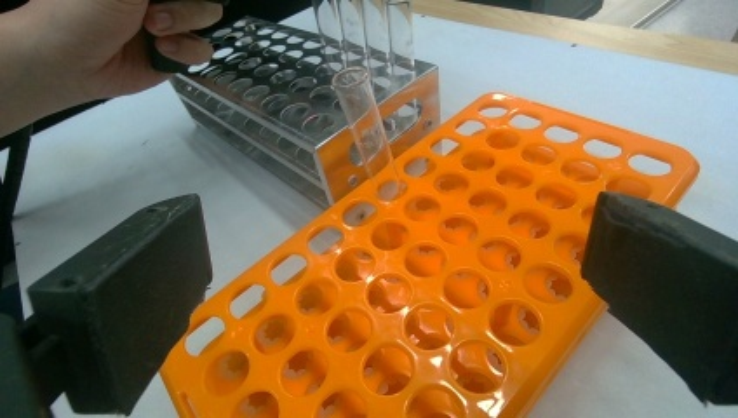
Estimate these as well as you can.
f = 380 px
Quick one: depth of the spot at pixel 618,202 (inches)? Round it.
It's roughly 3 inches from the lens.
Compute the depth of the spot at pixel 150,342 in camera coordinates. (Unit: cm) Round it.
I'd say 7 centimetres.
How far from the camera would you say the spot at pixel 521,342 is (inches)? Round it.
Maybe 6 inches.
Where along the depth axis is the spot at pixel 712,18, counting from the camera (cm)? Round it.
169 centimetres or so.
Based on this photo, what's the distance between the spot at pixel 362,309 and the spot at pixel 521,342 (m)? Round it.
Looks like 0.06 metres.
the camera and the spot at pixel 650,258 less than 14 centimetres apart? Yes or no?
Yes.
